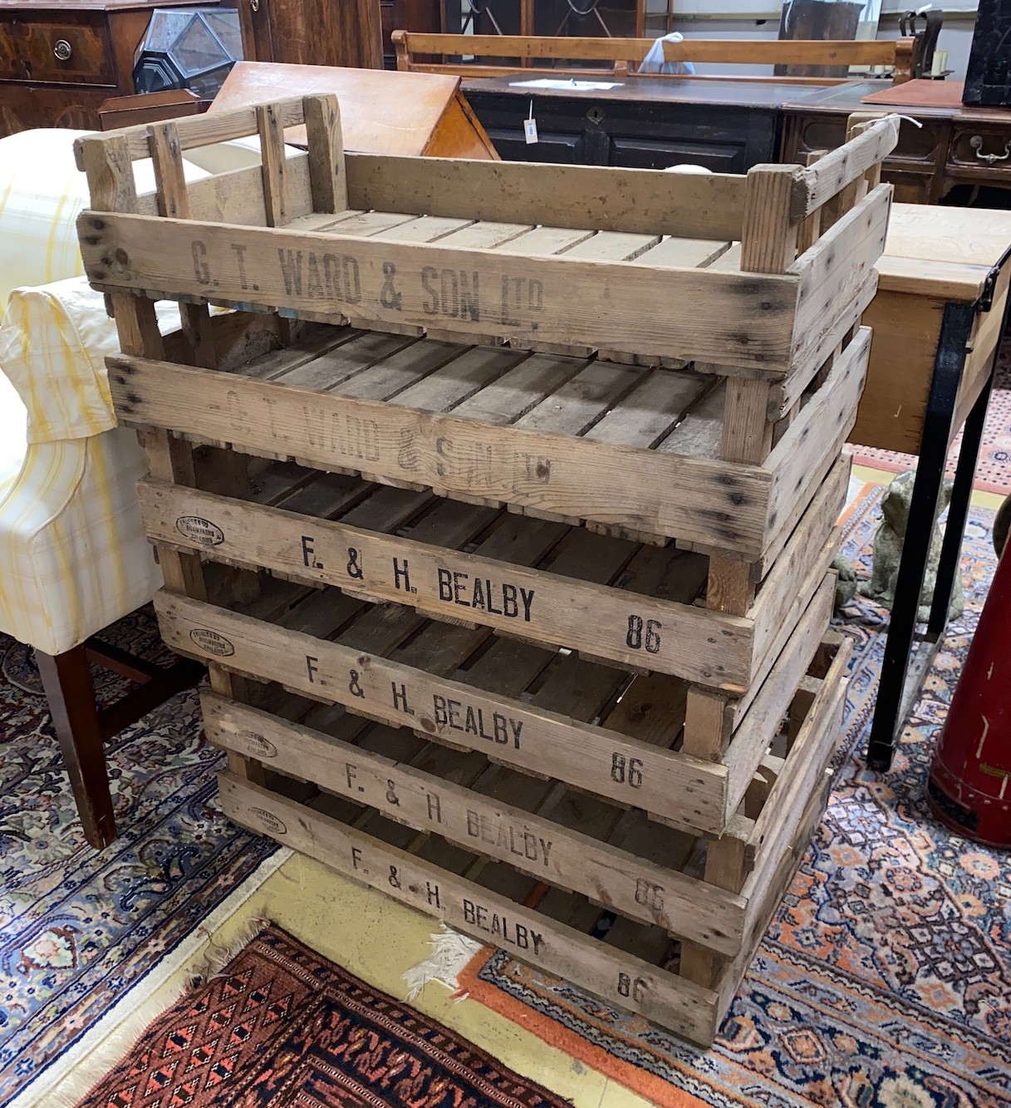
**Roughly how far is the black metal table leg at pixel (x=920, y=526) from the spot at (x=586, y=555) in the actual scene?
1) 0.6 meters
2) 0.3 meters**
1

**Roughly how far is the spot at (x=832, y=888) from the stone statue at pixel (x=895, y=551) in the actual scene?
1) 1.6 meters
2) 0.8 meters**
2

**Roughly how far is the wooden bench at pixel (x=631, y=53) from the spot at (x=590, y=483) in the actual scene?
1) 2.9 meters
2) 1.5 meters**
1

